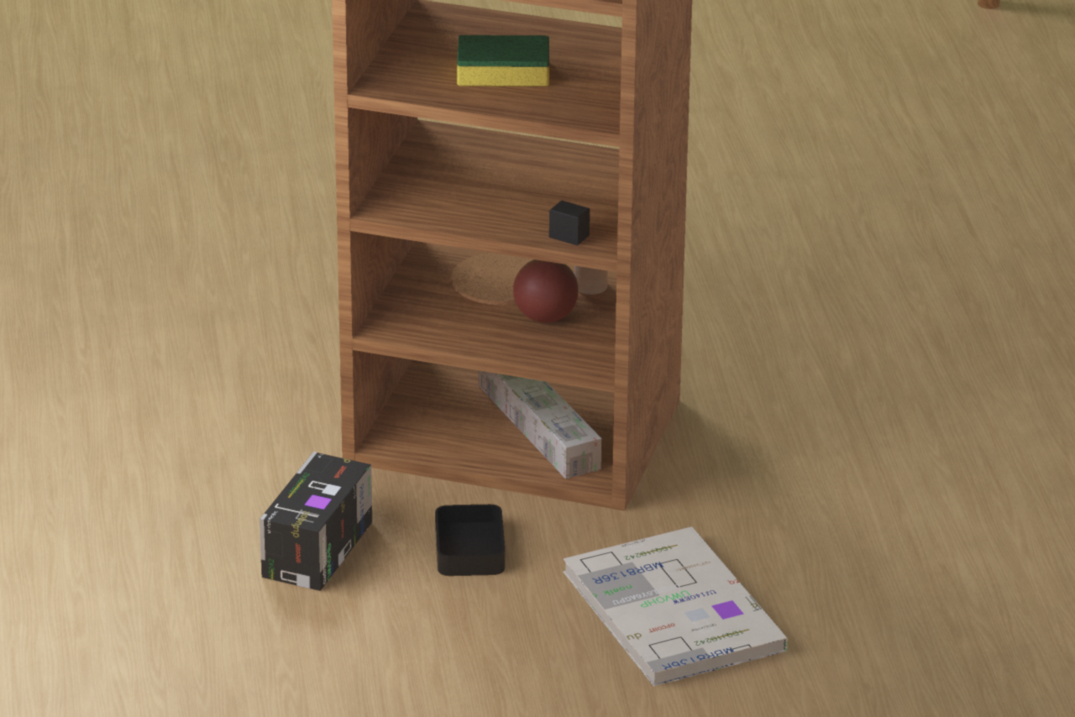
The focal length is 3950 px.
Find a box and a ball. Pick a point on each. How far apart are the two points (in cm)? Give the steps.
Box: pixel (316, 520), depth ≈ 385.7 cm
Ball: pixel (545, 290), depth ≈ 397.8 cm
Offset in the image plane ≈ 31.9 cm
Depth offset = 397.8 - 385.7 = 12.1 cm
Straight-line distance = √(offset in the image plane² + depth offset²) = √(31.9² + 12.1²) = 34.1 cm
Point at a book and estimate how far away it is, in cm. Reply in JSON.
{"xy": [674, 606], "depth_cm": 383.3}
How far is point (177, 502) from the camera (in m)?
4.011
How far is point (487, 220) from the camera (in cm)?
391.9
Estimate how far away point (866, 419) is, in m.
4.154
